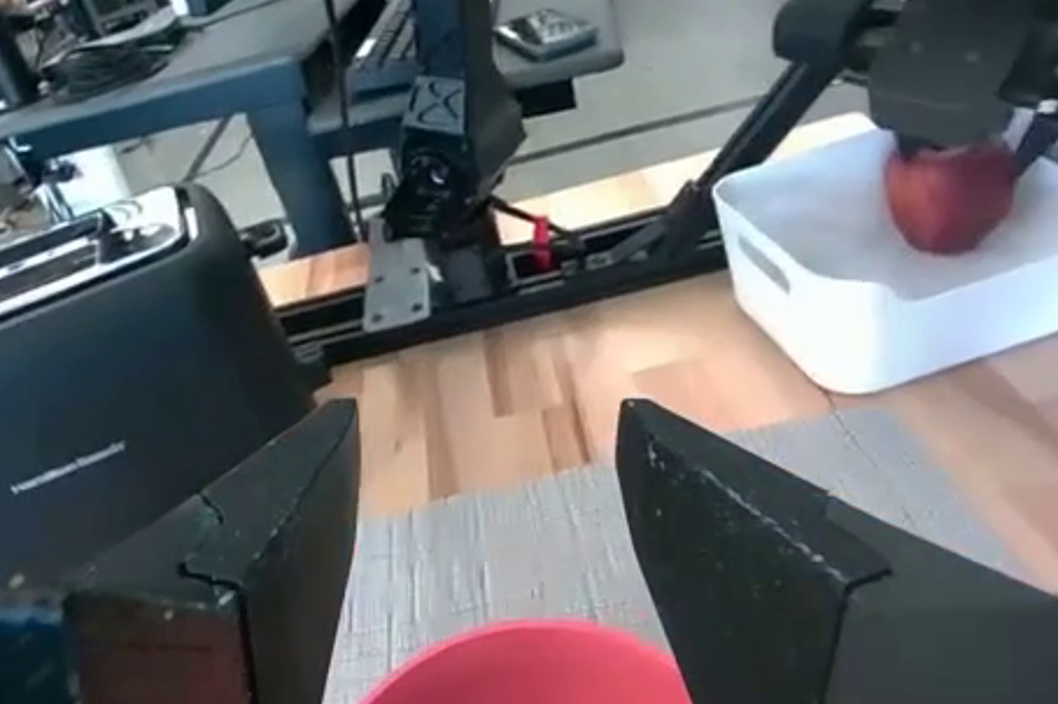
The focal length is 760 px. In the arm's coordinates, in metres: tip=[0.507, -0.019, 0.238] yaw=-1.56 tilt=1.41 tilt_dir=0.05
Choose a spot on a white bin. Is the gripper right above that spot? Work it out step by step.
White bin: at (877, 313)
Where the gripper would land: below the image
Error right in the image ≈ 0.176 m
Error up in the image ≈ 0.232 m
Image right, in the arm's axes = (cos(yaw), sin(yaw)) = (cos(-1.56), sin(-1.56)) = (0.011, -1.000)
Image up, in the arm's axes = (-sin(yaw), cos(yaw)) = (1.000, 0.011)
Move = error right × image right + error up × image up = 0.176 × (0.011, -1.000) + 0.232 × (1.000, 0.011) = (0.234, -0.173) m
Target = tip + move = (0.507, -0.019) + (0.234, -0.173) = (0.741, -0.192) m
Distance to move = √(0.234² + (-0.173)²) = 0.291 m
Lined up (within 0.02 m)? 0.291 ≥ 0.02, so no
